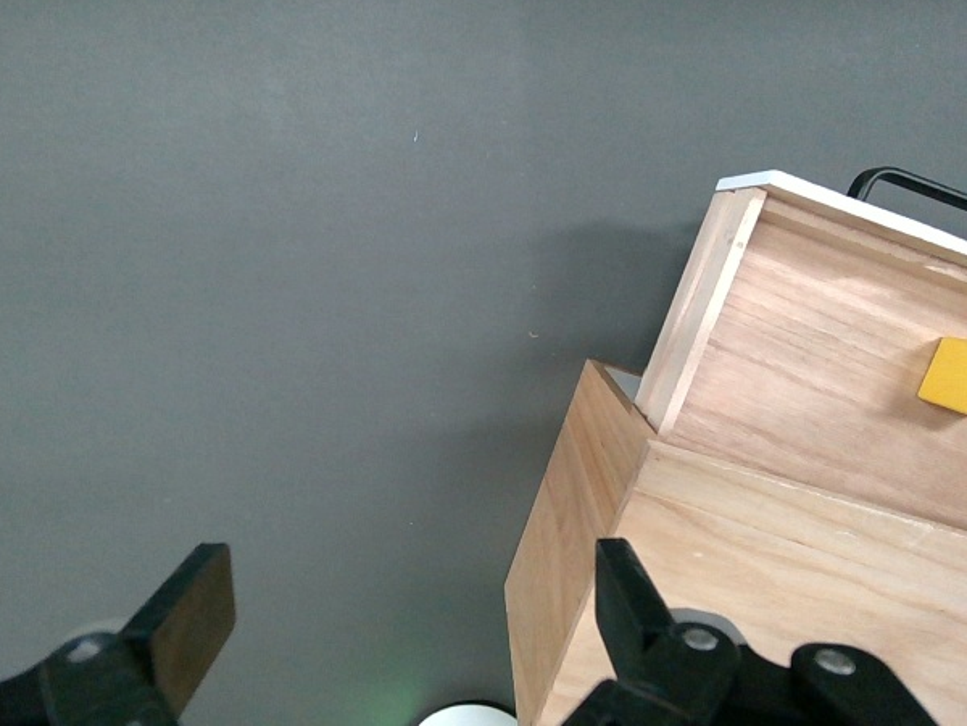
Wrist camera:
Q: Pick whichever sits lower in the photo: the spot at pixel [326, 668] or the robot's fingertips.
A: the spot at pixel [326, 668]
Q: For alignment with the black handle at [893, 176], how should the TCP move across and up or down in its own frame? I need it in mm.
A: 309 to the right; 154 up
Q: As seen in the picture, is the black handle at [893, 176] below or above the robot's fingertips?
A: above
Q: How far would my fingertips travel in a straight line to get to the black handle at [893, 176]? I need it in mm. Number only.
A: 441
